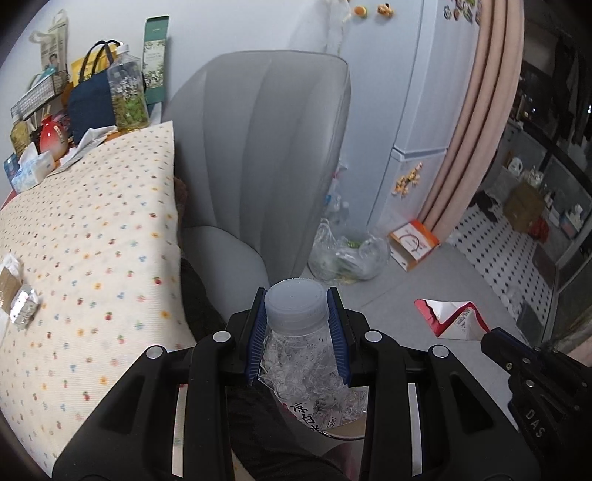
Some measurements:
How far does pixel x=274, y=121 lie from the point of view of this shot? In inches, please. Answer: About 15 inches.
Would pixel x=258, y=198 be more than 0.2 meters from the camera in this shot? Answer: yes
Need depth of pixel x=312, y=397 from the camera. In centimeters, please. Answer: The depth is 11 centimeters.
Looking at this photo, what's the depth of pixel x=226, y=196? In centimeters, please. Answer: It's about 54 centimeters away.
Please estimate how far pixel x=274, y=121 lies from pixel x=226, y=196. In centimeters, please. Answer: That's roughly 24 centimeters.
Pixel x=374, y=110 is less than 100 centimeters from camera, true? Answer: yes
